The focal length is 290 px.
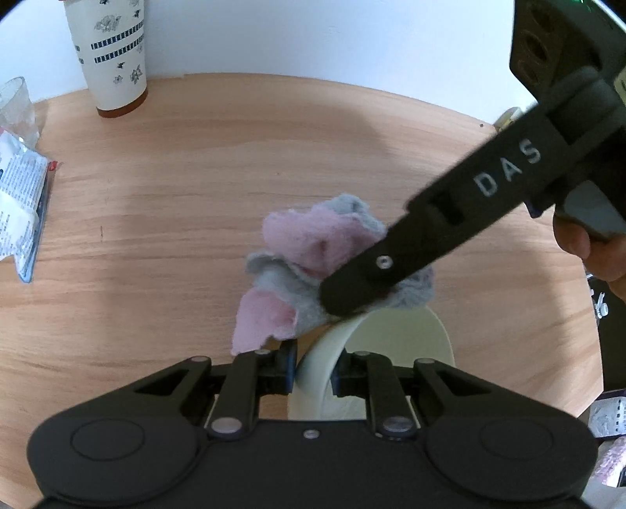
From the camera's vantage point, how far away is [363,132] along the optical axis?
28.4 centimetres

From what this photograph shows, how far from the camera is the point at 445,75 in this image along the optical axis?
0.300 metres

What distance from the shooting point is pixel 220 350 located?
0.596 feet

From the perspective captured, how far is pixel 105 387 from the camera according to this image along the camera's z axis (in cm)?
15.0

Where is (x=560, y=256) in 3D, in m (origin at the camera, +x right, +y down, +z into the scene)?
(0.359, -0.009, 0.306)

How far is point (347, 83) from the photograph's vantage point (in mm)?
314

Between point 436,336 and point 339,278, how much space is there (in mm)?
89

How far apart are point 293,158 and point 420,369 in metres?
0.216

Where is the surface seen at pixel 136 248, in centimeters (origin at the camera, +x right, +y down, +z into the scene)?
(-13.2, -1.1, 19.1)

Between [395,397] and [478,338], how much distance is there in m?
0.207

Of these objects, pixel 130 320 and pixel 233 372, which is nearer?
pixel 233 372

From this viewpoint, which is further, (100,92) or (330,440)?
(100,92)

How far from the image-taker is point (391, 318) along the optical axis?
15.8 centimetres

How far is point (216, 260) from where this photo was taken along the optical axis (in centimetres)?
20.3

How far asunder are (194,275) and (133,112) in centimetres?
20.0

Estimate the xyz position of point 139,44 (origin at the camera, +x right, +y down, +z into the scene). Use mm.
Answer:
(-164, -208, 180)

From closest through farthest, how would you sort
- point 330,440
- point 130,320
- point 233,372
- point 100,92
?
point 330,440 < point 233,372 < point 130,320 < point 100,92

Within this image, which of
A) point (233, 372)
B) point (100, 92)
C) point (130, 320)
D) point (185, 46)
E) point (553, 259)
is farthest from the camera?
point (553, 259)

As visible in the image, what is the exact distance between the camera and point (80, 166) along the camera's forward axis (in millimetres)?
200

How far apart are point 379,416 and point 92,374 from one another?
19.8 centimetres

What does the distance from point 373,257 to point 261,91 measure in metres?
0.272

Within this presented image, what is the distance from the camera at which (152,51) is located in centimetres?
22.5

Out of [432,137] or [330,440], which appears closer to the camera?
[330,440]
